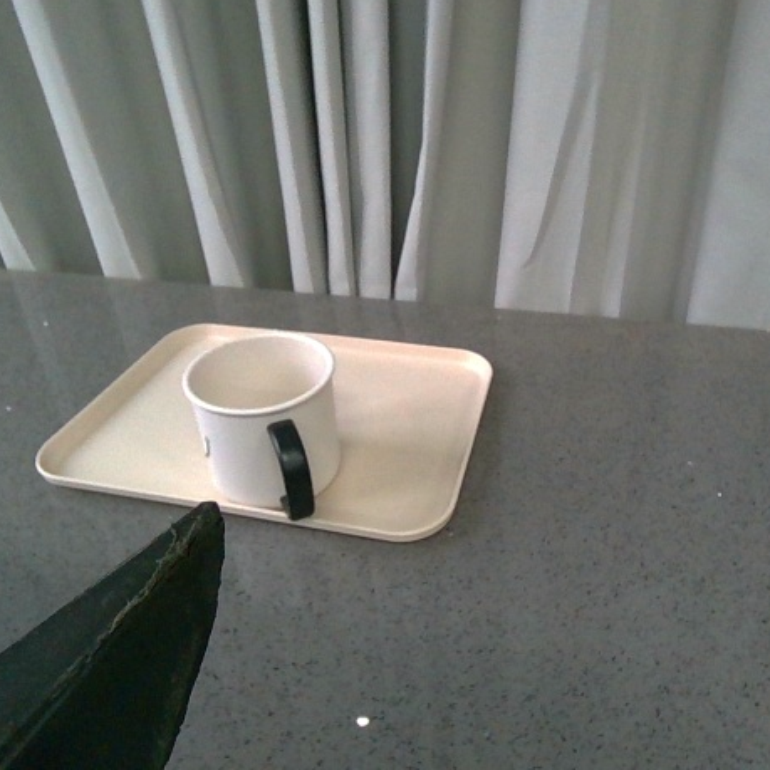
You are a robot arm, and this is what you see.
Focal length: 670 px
Measure the width of the mug from the image.
=> 8.4 cm
What is the longest dimension of the mug?
=> 11.9 cm
